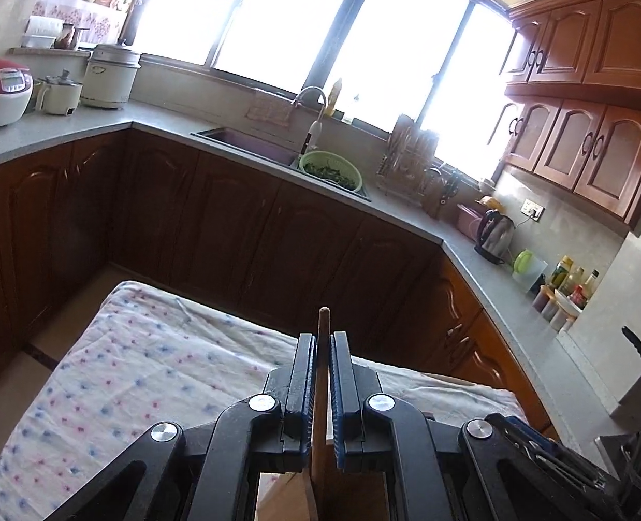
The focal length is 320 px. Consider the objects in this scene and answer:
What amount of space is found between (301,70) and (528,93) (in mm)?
1294

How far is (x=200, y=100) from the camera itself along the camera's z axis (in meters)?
1.541

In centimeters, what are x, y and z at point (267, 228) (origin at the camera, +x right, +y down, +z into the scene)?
(-21.6, -13.0, 128.8)

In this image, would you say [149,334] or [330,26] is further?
[330,26]

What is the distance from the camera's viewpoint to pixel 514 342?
702 millimetres

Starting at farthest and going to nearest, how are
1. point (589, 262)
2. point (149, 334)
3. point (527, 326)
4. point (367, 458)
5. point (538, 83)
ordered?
point (538, 83) → point (589, 262) → point (527, 326) → point (149, 334) → point (367, 458)

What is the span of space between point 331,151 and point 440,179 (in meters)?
0.600

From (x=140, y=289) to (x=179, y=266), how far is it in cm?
102.0

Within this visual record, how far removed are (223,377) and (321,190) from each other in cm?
95.1

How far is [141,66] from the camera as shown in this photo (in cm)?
144.4

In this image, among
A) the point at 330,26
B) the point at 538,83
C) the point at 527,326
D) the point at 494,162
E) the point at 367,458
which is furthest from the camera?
the point at 494,162

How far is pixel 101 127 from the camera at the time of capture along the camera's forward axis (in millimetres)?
880

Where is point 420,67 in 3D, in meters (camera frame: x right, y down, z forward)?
(0.606, -1.163, 1.610)

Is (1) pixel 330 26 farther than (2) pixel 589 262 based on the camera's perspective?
Yes

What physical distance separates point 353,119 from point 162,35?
1378 millimetres

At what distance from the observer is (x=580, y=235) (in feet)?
3.526

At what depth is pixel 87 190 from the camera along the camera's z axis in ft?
3.170

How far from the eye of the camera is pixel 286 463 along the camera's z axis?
0.222 ft

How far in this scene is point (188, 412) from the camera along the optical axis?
0.303m

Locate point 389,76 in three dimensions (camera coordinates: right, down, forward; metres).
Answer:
(0.409, -1.092, 1.645)

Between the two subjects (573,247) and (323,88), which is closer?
(573,247)

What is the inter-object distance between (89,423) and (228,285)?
1.200 meters

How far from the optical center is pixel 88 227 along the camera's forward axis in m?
1.076
